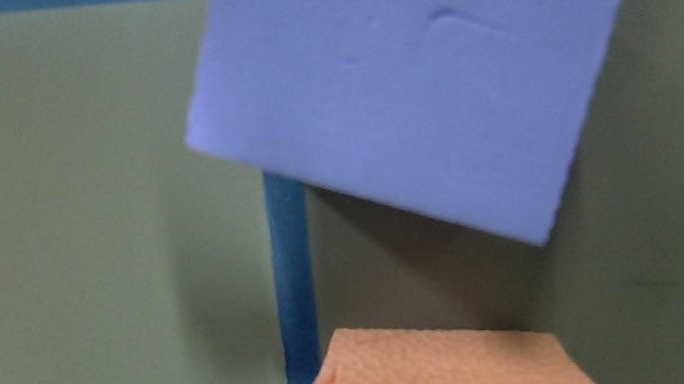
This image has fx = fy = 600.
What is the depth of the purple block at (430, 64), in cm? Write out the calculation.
True size ≈ 5.9 cm
Edge pixels: (211, 6), (588, 107)
Apparent size = √((588 - 211)² + (107 - 6)²) = 390 px
Distance from the camera = focal length × true size / apparent size = 600 × 5.9 / 390 = 9.1 cm
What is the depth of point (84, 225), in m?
0.161
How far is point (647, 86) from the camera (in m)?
0.155
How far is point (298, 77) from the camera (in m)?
0.092
